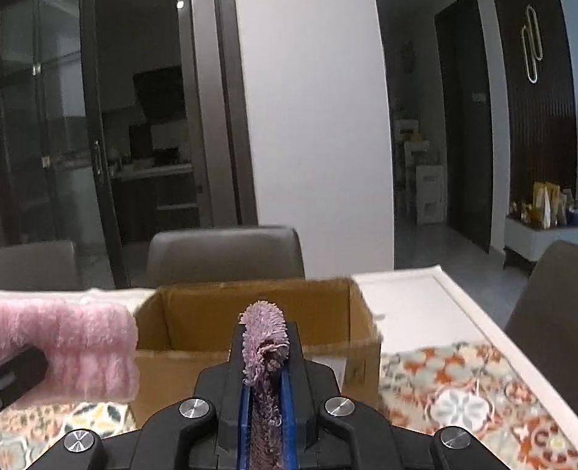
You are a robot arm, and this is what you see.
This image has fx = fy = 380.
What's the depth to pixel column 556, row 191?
1.964 m
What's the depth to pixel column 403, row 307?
0.642 m
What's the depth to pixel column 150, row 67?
3.344 m
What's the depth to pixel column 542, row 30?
1.952 m
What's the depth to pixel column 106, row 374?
0.164 m
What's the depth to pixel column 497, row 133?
2.391 m
